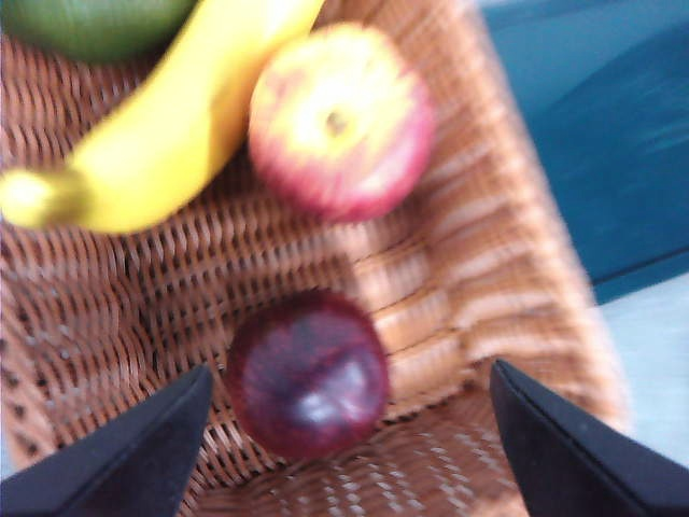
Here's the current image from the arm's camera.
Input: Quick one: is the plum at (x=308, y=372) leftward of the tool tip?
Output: Yep.
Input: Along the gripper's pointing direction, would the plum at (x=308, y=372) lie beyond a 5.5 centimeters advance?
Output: Nope.
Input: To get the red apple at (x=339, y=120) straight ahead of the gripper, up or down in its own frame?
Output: You'd move up.
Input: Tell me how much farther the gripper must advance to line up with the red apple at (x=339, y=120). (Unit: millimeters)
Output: 64 millimeters more.
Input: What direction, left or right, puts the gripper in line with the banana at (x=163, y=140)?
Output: Hmm, left.
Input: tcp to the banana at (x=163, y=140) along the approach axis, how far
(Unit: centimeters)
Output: Approx. 7 centimeters.
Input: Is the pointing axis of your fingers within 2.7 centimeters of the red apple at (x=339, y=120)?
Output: Nope.
